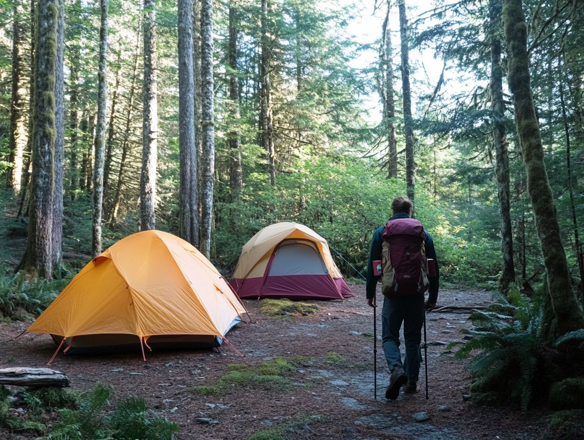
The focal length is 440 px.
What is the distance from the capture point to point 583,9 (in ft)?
18.7

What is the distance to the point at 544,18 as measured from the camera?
23.3 feet

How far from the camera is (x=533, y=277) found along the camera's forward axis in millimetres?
11492

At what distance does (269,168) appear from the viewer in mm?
20719

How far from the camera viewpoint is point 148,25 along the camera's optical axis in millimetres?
13633

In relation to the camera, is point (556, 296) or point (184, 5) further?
point (184, 5)

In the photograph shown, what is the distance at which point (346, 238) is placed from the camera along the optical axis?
1758cm

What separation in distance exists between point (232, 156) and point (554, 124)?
477 inches

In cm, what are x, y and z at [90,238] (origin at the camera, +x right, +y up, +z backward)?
(-740, -69, -1627)

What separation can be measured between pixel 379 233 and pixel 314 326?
4.29 metres

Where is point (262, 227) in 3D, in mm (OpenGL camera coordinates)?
(-1197, -316, -17922)

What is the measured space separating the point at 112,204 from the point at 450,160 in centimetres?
2120

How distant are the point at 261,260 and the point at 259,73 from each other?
12082 mm

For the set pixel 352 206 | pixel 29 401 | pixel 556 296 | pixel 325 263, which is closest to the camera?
pixel 29 401

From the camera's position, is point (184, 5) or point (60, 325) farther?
point (184, 5)

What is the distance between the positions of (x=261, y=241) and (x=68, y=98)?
16448 mm

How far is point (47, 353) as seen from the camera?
19.7 feet

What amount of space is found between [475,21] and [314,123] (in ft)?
26.0

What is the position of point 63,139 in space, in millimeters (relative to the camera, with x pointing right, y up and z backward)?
(-5472, 1934, -10609)

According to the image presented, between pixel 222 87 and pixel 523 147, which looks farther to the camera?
pixel 222 87

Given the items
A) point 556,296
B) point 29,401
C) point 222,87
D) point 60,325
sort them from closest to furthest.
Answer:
point 29,401, point 556,296, point 60,325, point 222,87

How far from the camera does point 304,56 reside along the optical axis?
2062 centimetres

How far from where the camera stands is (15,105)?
17.5m
